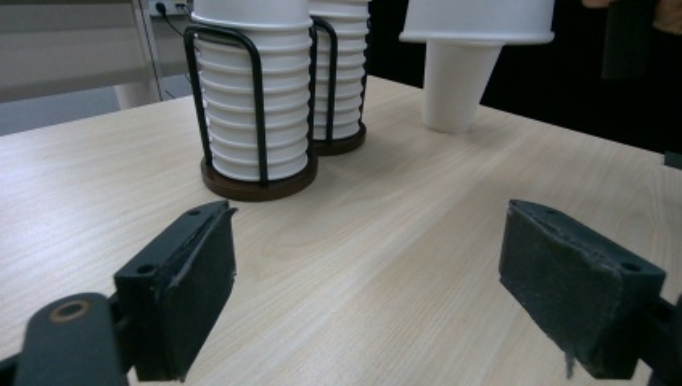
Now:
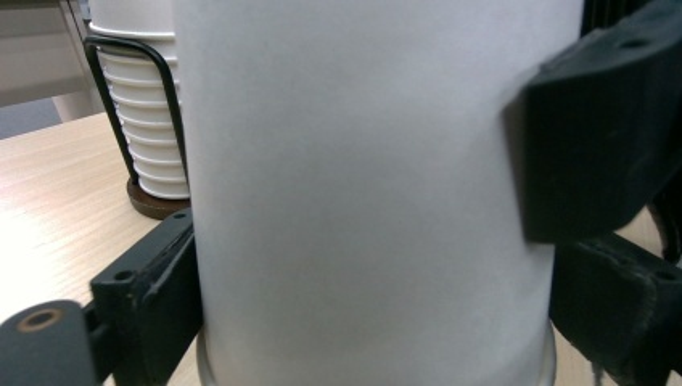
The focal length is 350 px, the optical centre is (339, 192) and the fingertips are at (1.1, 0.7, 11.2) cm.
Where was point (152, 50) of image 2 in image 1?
[246, 39]
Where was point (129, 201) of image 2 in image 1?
[202, 179]
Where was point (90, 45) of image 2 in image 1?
[190, 33]
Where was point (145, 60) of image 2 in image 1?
[239, 48]
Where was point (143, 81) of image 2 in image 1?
[234, 67]
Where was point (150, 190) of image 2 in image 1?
[223, 171]
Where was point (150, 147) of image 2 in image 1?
[230, 129]
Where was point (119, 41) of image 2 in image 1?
[218, 29]
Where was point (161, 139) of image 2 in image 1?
[242, 123]
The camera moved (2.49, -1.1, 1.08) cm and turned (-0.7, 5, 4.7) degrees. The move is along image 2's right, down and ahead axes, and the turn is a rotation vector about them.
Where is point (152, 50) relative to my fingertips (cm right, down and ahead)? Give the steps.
In image 1: (246, 39)
Lens distortion: small
Without the rotation = (246, 39) rotated by (0.7, -5, -4.7) degrees = (199, 39)
Disparity in x = 199 - 152 = 47 px
Pixels from centre = 199 - 339 = -140 px
Depth = (focal length × move right - pixels from centre × move ahead) / disparity = (350 × 2.49 - (-140) × 1.08) / 47 = (871.5 - (-151.2)) / 47 = 1022.7 / 47 = 21.8 cm
Right of the camera ≈ -11.9 cm
Down from the camera ≈ -8.9 cm
From the fingertips = (right, down, depth) - fingertips = (-11.9, -8.9, 21.8) - (1.1, 0.7, 11.2) = (-13.0, -9.6, 10.6) cm
Between the fingers? no
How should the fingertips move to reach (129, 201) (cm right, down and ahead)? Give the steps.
In image 1: (202, 179)
Lens distortion: small
Without the rotation = (202, 179) rotated by (0.7, -5, -4.7) degrees = (165, 187)
Disparity in x = 165 - 129 = 36 px
Pixels from centre = 165 - 339 = -174 px
Depth = (focal length × move right - pixels from centre × move ahead) / disparity = (350 × 2.49 - (-174) × 1.08) / 36 = (871.5 - (-187.92)) / 36 = 1059.42 / 36 = 29.4 cm
Right of the camera ≈ -17.8 cm
Down from the camera ≈ 0.8 cm
From the fingertips = (right, down, depth) - fingertips = (-17.8, 0.8, 29.4) - (1.1, 0.7, 11.2) = (-18.9, 0.1, 18.2) cm
Between the fingers? no
